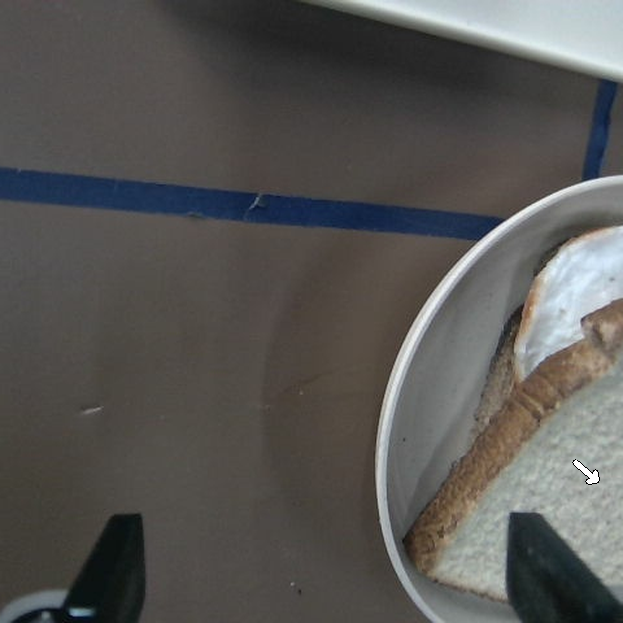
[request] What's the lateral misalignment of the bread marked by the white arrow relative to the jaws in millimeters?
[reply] right 110 millimetres
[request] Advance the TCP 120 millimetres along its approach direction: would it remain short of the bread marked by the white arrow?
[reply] no
